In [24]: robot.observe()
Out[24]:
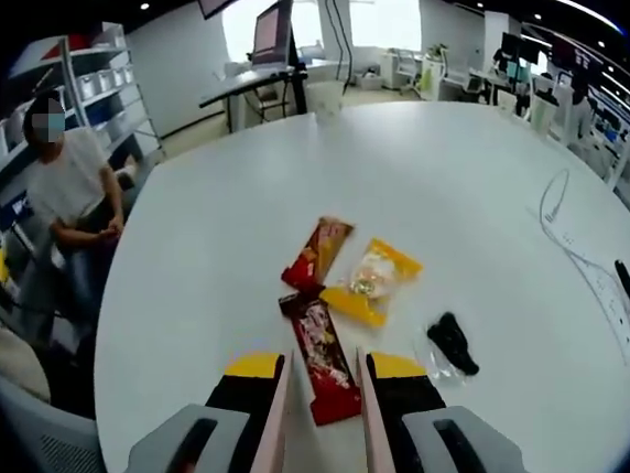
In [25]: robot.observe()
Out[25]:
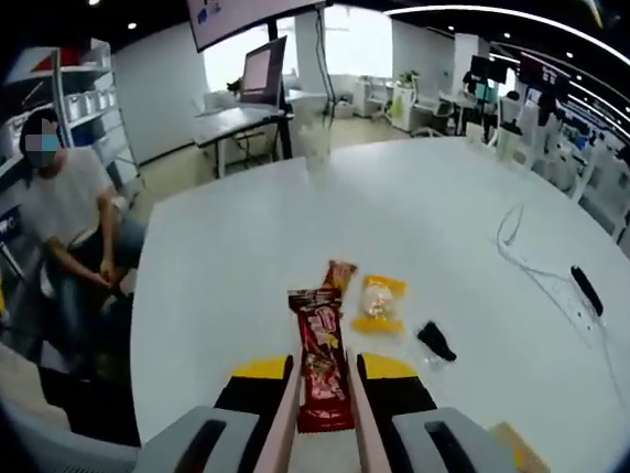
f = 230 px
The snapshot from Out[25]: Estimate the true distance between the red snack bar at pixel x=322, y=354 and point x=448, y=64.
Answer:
265 inches
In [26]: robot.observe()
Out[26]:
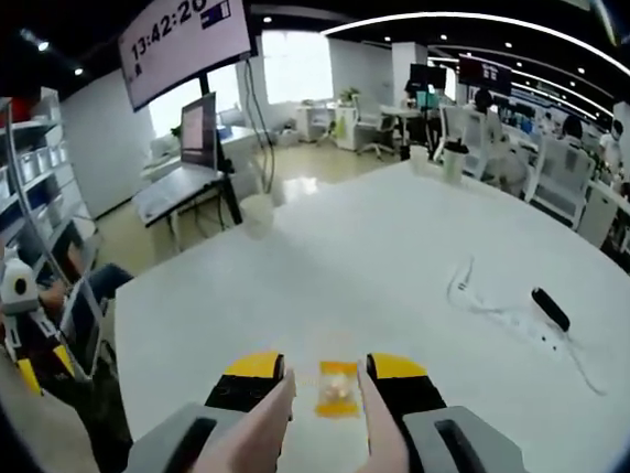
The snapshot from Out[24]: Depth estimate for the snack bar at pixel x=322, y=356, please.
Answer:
5 inches
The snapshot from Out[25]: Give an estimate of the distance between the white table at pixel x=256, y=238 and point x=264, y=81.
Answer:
22 inches
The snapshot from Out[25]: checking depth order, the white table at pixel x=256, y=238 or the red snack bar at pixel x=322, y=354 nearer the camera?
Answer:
the red snack bar
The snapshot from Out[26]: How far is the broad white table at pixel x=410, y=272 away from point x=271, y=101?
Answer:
187 inches
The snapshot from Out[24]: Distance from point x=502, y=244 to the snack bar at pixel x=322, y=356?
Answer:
8 inches
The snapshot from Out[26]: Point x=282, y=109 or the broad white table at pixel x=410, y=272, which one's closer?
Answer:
the broad white table at pixel x=410, y=272
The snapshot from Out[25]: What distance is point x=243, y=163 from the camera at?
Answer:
102 inches
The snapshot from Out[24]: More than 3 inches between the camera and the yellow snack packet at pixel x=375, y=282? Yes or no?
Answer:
yes
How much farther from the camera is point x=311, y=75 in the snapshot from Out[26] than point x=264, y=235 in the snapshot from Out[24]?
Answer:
155 inches
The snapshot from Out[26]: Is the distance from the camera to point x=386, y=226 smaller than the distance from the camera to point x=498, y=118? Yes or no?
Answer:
yes
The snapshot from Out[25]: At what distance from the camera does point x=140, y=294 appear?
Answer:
11 inches
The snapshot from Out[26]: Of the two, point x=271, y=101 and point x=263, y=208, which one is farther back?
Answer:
point x=271, y=101
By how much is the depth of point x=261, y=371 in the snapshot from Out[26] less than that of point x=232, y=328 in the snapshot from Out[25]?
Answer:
6 inches
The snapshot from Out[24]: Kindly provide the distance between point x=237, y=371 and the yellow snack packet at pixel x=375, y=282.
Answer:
5 inches
